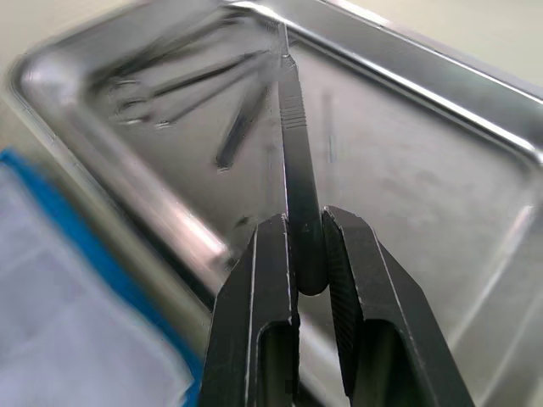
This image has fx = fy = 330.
The spot at (316, 115) and the slim silver instrument at (292, 161): which is further from the camera? the spot at (316, 115)
Camera distance of the spot at (150, 126) in cm? 20.3 cm
is the spot at (223, 67) further away than 33 cm from cam
(Y/N) N
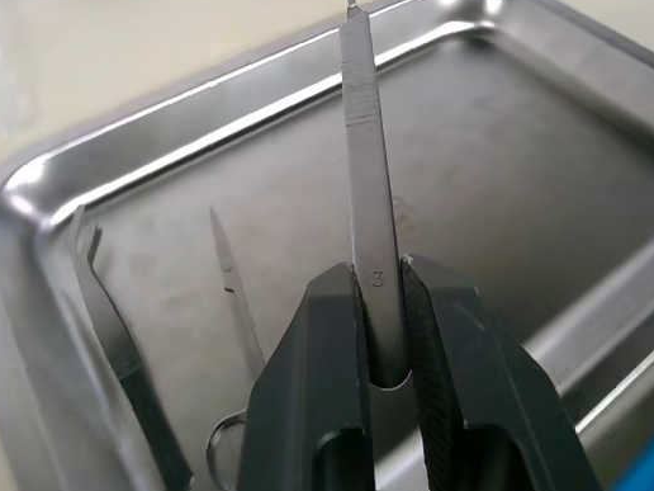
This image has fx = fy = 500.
The slim flat metal instrument at (363, 137) and the spot at (275, 225): which is further from the camera? the spot at (275, 225)
Camera distance of the spot at (60, 329) in cm? 18.1 cm
is the spot at (416, 60) further away than 58 cm from cam
(Y/N) N
